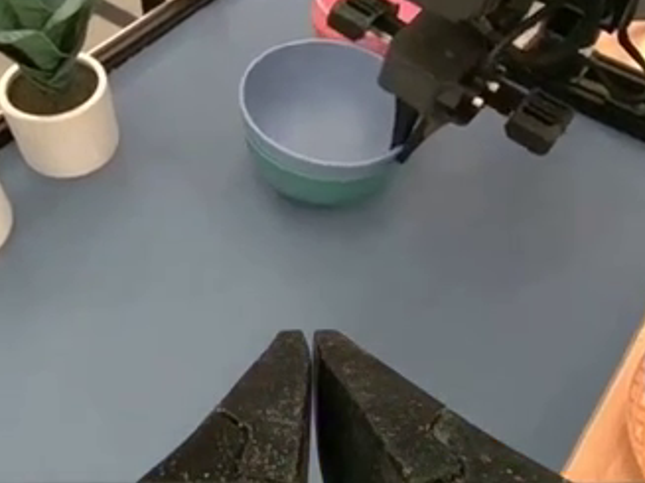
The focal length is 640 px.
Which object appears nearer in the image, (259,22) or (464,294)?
(464,294)

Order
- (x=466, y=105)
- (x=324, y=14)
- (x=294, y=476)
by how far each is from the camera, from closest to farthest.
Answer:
1. (x=294, y=476)
2. (x=466, y=105)
3. (x=324, y=14)

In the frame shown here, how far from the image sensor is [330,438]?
0.089m

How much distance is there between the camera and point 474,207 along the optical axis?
1.965 ft

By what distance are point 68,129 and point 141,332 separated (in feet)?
0.626

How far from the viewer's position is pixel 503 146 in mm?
651

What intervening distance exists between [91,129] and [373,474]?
53.6 centimetres

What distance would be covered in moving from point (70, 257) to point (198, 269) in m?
0.110

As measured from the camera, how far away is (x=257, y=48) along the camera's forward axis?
27.78 inches

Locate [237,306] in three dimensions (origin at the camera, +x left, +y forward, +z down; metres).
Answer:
(0.070, 0.511, 0.053)

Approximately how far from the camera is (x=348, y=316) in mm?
517

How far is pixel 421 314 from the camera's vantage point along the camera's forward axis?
52.5cm

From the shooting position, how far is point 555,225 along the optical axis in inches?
23.53

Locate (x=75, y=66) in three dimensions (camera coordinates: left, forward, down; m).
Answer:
(0.214, 0.532, -0.152)

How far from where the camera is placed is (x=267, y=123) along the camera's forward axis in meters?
0.574

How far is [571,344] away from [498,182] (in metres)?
0.170

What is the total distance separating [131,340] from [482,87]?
31.3 cm

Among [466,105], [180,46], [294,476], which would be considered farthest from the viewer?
[180,46]

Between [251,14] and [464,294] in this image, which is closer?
[464,294]

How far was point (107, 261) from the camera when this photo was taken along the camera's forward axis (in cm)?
52.4

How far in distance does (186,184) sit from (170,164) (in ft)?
0.095

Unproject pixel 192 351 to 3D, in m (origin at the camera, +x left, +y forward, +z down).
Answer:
(0.101, 0.485, 0.085)

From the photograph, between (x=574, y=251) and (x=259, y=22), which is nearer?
(x=574, y=251)
